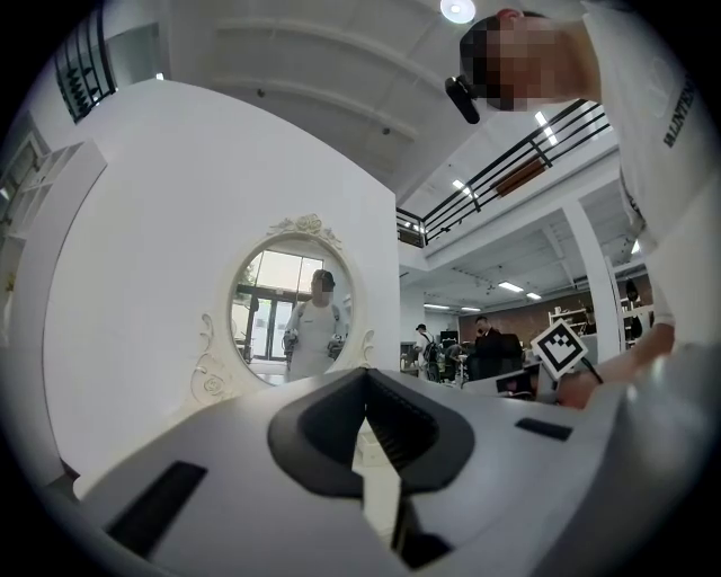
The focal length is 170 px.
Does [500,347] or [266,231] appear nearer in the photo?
[266,231]

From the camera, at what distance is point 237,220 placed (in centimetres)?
54.3

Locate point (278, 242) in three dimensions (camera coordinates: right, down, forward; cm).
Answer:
(-33.4, -17.6, 62.0)

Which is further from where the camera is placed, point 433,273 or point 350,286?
point 433,273

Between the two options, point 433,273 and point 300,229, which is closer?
point 300,229

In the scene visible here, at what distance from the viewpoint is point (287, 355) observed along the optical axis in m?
0.554

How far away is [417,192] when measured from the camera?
4.386 meters

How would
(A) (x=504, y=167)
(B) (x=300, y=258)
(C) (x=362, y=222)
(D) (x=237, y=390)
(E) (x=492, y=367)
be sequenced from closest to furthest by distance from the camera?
1. (D) (x=237, y=390)
2. (B) (x=300, y=258)
3. (C) (x=362, y=222)
4. (E) (x=492, y=367)
5. (A) (x=504, y=167)

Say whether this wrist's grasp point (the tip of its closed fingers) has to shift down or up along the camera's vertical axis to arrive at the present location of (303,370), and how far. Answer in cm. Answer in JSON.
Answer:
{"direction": "down", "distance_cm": 24.6}

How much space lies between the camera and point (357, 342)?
625 mm

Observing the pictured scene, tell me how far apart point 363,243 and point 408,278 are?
3153 mm

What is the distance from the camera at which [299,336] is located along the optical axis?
0.589 meters

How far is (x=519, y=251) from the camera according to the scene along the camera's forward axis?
259.6 centimetres

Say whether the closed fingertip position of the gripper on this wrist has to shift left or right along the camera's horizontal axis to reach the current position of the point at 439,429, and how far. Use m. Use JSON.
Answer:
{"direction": "right", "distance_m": 0.018}

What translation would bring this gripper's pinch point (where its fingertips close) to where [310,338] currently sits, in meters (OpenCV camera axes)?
(-0.206, 0.137, 0.492)

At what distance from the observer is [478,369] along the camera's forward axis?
1.116 meters

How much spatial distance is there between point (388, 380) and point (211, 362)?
0.614 meters

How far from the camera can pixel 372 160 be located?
396.9 cm

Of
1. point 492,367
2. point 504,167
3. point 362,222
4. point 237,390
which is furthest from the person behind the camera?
point 504,167

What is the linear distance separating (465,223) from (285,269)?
2856 mm

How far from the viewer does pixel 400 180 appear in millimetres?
4376

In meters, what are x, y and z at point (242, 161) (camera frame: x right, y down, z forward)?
(-0.582, -0.607, 0.605)

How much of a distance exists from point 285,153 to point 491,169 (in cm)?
326.0

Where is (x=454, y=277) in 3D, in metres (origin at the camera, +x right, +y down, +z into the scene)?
(2.193, -0.232, 3.817)

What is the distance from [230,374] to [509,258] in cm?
432.8

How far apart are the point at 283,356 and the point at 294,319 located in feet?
0.461

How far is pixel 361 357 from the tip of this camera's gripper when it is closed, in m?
0.557
